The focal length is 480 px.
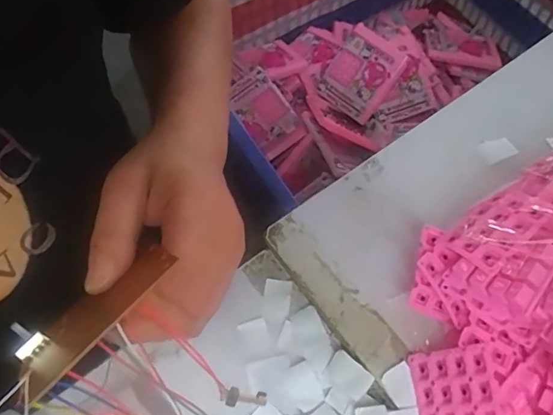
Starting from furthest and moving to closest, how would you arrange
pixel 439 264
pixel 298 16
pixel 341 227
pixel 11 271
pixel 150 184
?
pixel 298 16 > pixel 341 227 > pixel 439 264 > pixel 11 271 > pixel 150 184

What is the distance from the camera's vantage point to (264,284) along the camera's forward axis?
362 millimetres

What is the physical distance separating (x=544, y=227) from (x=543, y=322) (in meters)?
0.05

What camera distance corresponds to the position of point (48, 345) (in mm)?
210

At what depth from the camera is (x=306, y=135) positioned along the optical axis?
0.91 m

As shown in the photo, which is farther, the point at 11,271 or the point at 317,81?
the point at 317,81

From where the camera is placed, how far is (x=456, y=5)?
118.6 centimetres

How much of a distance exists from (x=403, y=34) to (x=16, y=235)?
866 mm

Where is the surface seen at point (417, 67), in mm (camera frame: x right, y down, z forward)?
(284, -282, 936)

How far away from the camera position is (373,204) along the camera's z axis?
0.37 meters

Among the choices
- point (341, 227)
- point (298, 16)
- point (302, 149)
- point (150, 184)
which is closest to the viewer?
point (150, 184)

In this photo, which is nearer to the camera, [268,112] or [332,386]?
[332,386]

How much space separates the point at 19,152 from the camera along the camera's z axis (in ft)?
0.82

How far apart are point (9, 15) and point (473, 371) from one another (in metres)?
0.32

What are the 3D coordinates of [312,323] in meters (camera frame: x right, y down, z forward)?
(0.026, 0.082, 0.345)

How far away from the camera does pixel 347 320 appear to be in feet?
1.09

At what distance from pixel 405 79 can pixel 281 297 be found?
0.70m

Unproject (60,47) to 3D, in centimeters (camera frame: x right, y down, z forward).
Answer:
(-12.1, -9.0, 26.7)

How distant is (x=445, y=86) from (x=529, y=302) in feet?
2.83

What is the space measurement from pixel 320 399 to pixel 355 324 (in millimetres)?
54

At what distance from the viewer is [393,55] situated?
2.940 ft

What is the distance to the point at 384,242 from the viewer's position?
36.0 centimetres

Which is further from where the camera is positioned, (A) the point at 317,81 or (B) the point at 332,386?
(A) the point at 317,81
